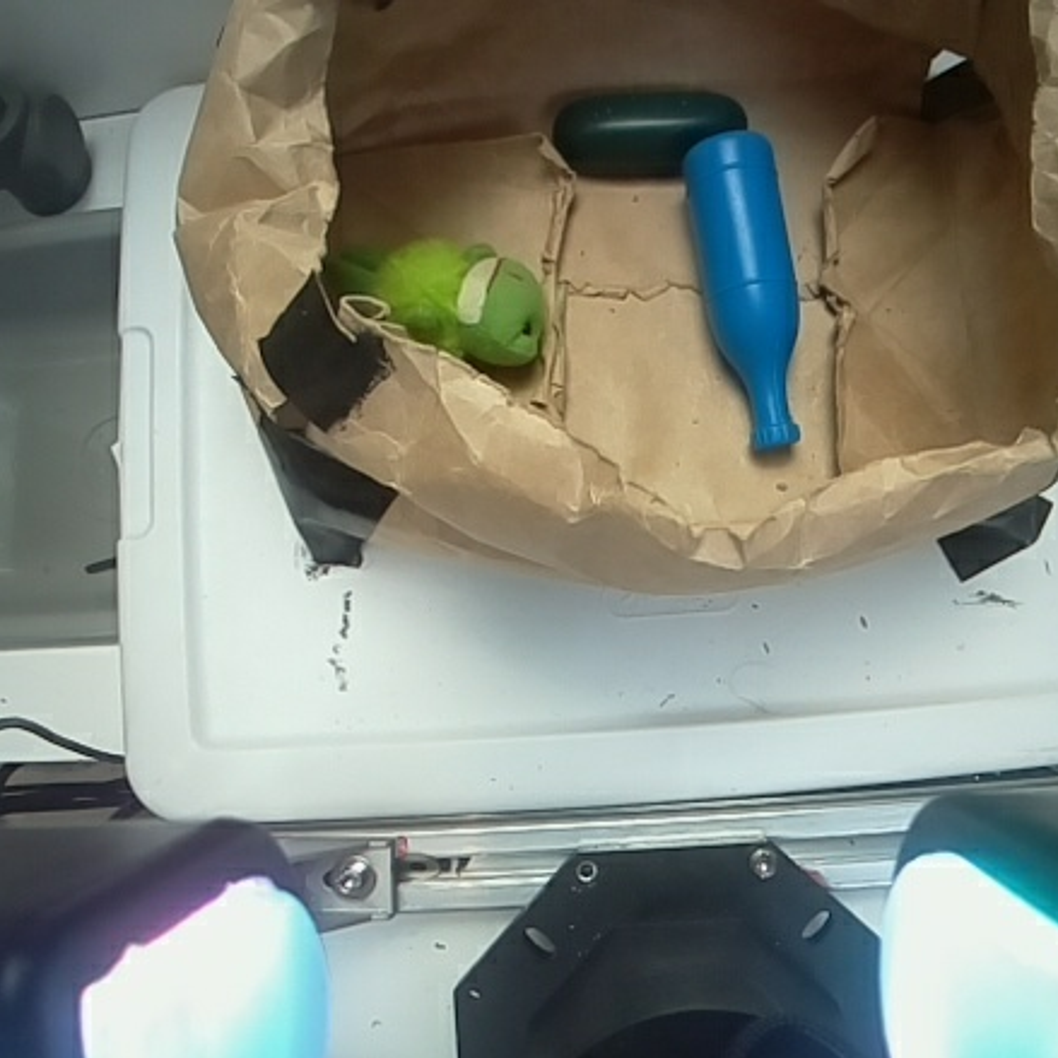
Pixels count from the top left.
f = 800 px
the blue bottle real-world length (centimetres):
11.1
depth of the paper bag (centimetres):
29.2
the blue bottle width estimate (centimetres):
3.1
the blue bottle z-depth (centimetres):
27.1
